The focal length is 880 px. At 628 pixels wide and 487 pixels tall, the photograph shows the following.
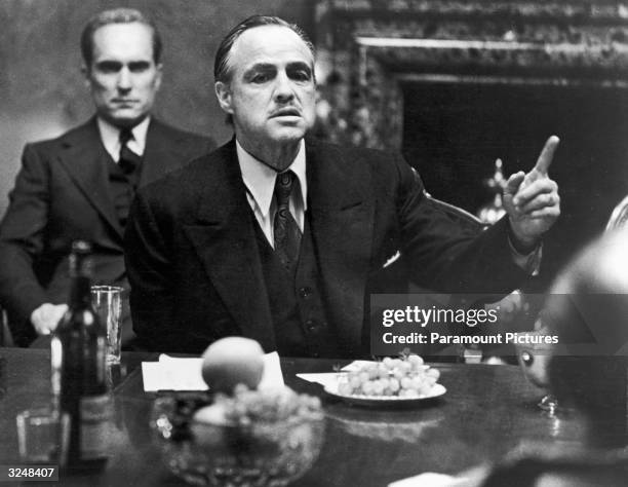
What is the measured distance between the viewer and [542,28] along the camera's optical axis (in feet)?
8.62

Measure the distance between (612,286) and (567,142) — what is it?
1.49 feet

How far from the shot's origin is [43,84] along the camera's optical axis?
2.67 metres

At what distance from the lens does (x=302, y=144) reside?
2514 mm

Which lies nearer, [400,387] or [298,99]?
[400,387]

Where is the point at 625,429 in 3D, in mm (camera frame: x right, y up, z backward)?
(482, -289, -1369)

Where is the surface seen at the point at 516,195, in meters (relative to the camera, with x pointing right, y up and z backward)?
(0.47, 0.11, -2.07)

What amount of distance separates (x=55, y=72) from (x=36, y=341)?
808mm

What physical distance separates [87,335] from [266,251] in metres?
0.98

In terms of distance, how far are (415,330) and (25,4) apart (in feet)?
5.00

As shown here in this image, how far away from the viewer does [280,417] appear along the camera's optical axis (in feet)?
3.28

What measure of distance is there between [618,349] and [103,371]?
164 centimetres

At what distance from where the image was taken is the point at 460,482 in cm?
109

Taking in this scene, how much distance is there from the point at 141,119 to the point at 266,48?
0.47 m

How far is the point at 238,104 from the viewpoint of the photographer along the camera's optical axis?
250cm

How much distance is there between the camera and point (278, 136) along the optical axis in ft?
8.00

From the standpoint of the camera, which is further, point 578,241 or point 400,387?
point 578,241

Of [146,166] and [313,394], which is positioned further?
[146,166]

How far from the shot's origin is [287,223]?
2438 millimetres

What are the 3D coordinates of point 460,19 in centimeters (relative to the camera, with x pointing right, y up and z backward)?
(43, 66, -261)

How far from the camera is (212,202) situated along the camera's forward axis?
2459mm
